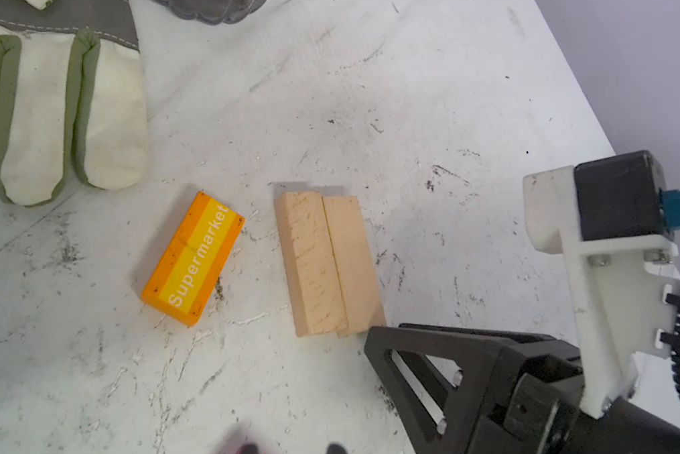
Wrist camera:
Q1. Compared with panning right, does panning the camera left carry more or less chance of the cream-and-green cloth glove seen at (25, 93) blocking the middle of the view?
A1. more

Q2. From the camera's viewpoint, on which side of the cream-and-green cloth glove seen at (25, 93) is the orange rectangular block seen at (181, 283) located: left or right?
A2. right

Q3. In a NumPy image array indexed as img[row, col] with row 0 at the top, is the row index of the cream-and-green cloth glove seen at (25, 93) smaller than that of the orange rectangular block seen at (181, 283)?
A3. yes

